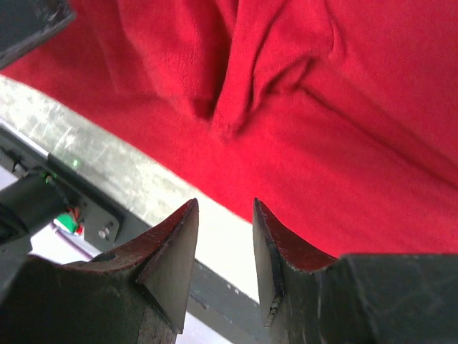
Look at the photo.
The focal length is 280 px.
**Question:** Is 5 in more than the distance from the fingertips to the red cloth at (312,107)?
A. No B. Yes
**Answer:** B. Yes

